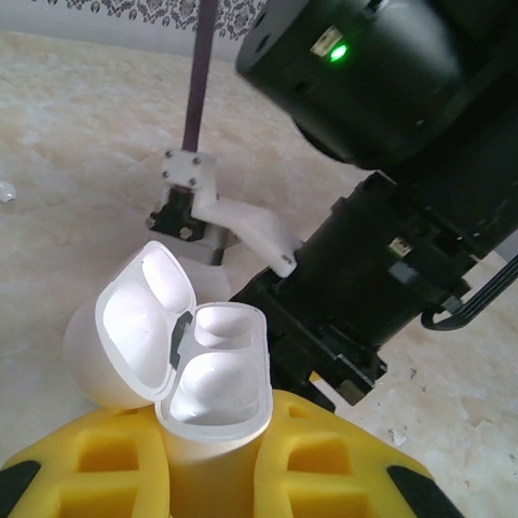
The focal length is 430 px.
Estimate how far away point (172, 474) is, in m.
0.072
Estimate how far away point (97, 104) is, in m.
0.483
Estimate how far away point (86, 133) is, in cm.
43.3
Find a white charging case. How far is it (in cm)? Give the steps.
Location: (142, 345)
Edge pixels: (94, 299), (269, 419)
Size in pixels = √((269 - 94)² + (419 - 299)²) = 212 px
Actual size ≈ 3.6 cm
Depth = focal length · actual size / size in pixels = 430 · 3.6 / 212 = 7.3 cm
